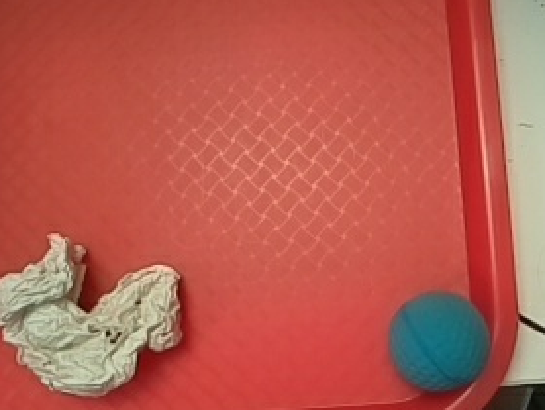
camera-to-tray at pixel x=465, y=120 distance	28.7 cm
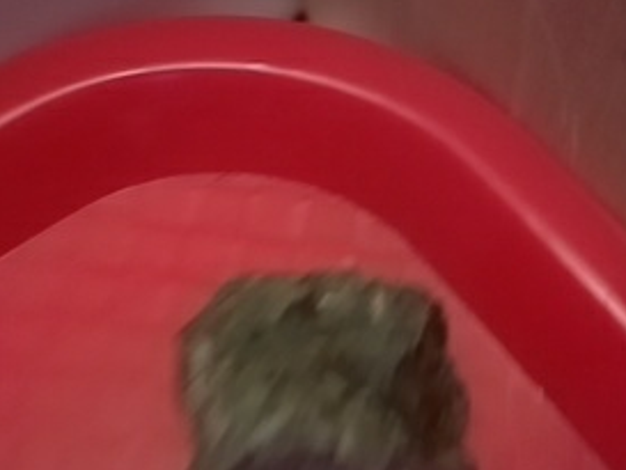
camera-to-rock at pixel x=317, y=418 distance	8.8 cm
